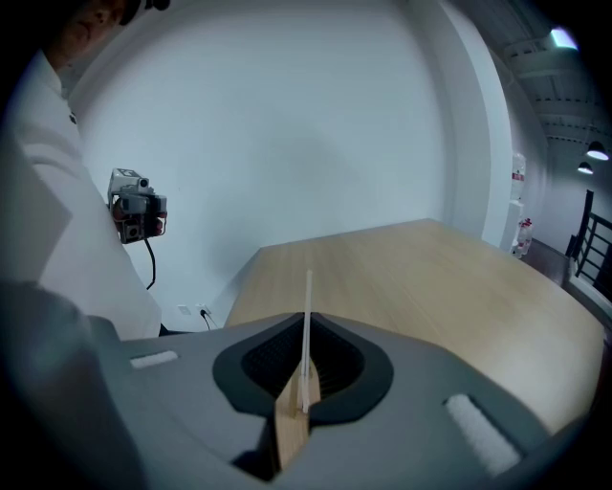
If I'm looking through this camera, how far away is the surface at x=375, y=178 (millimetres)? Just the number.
626
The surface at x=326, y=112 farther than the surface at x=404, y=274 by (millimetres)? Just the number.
137
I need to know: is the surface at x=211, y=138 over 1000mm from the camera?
no
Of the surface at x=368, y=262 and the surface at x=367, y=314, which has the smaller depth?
surface at x=367, y=314
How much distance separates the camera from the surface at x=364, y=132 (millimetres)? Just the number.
541
